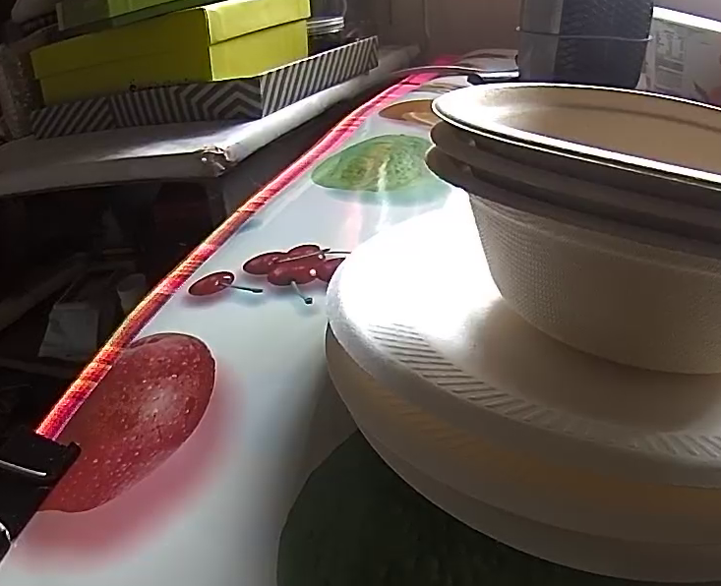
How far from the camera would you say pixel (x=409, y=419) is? 12.6 centimeters
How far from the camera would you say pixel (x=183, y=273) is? 26.0 centimeters
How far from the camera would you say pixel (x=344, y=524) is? 13.8 centimeters
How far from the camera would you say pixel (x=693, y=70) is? 47.9 centimeters
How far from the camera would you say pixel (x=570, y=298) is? 13.5 centimeters
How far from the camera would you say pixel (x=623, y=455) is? 10.1 centimeters
